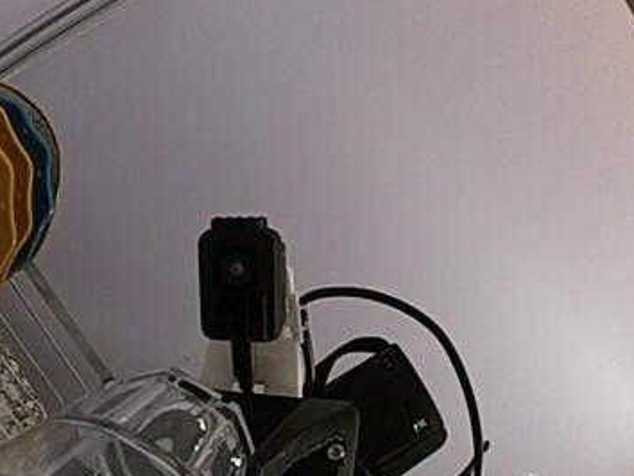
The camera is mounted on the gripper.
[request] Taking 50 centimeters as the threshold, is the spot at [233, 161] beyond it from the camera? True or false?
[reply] true
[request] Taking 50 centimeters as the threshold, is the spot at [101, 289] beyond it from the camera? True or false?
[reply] true
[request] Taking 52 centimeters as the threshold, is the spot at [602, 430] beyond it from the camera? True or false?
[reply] true
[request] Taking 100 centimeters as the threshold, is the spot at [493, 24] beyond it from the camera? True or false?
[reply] false
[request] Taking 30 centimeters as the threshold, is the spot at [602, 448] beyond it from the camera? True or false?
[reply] true
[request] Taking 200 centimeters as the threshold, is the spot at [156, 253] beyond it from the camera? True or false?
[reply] false
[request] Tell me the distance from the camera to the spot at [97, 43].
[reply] approximately 70.9 centimeters
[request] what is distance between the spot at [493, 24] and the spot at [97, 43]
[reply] approximately 50.5 centimeters
